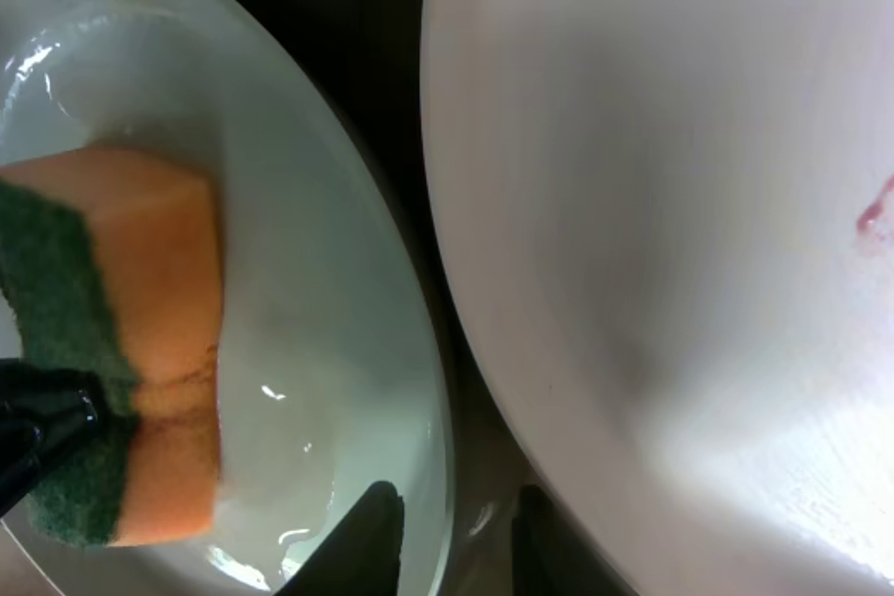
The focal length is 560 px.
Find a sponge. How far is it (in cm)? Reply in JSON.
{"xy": [86, 223], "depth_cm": 10.9}
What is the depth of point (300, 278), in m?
0.121
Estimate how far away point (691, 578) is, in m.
0.089
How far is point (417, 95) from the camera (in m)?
0.101
